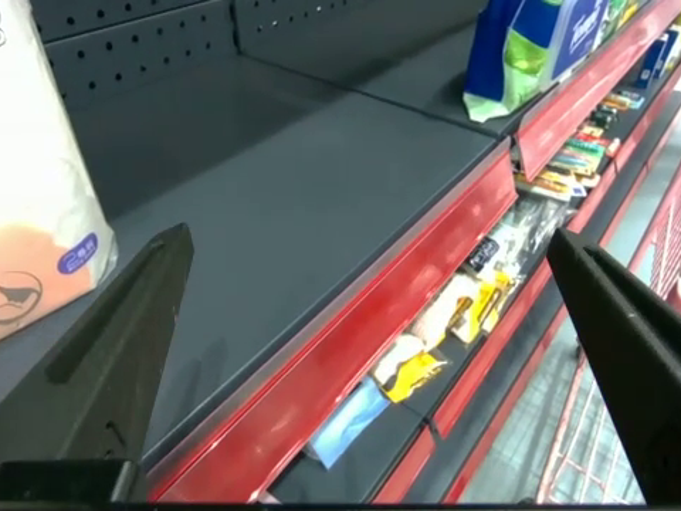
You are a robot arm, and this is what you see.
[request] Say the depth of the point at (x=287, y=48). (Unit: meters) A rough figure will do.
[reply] around 0.51 m
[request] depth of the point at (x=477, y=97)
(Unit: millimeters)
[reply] around 382 mm
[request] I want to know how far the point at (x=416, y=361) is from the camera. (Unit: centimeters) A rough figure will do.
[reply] around 68 cm
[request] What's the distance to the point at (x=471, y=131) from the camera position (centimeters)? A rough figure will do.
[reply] around 36 cm
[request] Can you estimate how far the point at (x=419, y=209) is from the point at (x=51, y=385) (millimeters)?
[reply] around 237 mm
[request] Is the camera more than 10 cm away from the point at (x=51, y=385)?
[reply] no
